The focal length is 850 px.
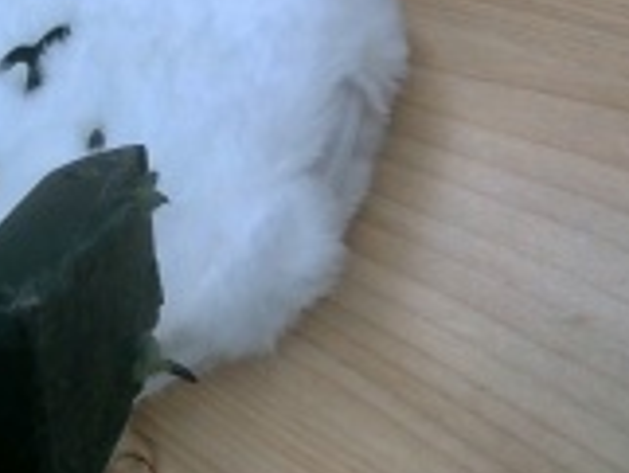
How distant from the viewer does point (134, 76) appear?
170 millimetres

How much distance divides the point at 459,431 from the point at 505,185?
0.156 feet

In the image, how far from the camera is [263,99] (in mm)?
150

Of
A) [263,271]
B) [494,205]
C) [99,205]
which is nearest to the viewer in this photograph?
[99,205]

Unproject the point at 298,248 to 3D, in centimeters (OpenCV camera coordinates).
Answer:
(-0.2, 0.2, 14.0)

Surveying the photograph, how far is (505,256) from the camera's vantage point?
159mm

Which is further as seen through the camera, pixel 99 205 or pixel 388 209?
pixel 388 209

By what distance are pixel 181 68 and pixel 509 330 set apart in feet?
0.26

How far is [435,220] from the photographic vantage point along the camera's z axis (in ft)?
0.55

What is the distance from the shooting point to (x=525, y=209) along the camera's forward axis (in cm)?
16.1

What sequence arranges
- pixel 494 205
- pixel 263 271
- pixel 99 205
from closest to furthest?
pixel 99 205 < pixel 263 271 < pixel 494 205

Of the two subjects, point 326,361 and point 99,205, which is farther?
point 326,361

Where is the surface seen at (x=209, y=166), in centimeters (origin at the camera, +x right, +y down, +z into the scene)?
(-1.8, -1.2, 14.8)

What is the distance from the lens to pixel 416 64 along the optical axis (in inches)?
7.19

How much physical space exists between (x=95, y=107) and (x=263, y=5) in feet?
0.14

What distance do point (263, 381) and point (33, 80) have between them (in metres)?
0.08

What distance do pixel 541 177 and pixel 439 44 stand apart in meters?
0.04

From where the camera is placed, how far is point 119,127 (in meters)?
0.17

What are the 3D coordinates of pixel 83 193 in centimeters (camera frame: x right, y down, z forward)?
(-2.3, -0.5, 8.8)

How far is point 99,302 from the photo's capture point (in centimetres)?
8.0

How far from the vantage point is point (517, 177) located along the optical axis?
0.16m

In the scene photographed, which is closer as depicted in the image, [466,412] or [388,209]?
[466,412]
